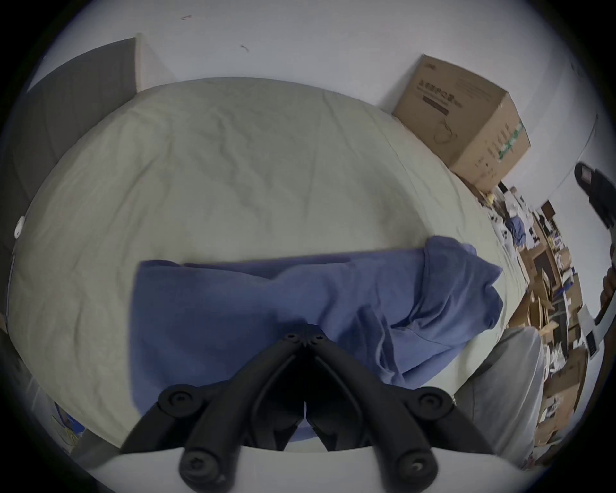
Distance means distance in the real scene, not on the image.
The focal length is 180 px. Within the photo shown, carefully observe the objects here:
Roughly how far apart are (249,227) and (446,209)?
0.423m

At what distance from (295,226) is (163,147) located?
0.886 feet

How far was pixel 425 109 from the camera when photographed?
0.643m

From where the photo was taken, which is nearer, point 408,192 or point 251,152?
point 251,152

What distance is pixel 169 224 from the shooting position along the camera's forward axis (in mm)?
155

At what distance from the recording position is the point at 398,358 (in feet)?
0.418

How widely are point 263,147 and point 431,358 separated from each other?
361 millimetres

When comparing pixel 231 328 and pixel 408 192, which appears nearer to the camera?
pixel 231 328

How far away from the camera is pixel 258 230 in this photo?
0.181m

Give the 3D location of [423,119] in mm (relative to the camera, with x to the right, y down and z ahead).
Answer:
(602, -672, 677)

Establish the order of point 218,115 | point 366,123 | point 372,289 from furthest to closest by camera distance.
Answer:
1. point 366,123
2. point 218,115
3. point 372,289

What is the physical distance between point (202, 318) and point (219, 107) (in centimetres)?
46.5

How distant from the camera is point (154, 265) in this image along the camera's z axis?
12.5cm

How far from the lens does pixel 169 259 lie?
13.9 centimetres

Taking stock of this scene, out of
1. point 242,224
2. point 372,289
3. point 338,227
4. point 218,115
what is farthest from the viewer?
point 218,115

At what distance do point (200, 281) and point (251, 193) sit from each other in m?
0.124

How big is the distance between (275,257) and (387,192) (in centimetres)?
23.1

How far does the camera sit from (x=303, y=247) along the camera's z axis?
0.186 meters

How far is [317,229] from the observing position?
0.663 feet

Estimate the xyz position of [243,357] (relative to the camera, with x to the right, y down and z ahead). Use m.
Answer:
(-0.047, 0.079, 0.110)

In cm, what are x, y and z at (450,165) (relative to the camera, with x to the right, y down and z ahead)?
(61.9, -35.6, 58.4)

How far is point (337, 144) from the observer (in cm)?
33.1

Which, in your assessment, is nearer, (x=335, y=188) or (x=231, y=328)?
(x=231, y=328)
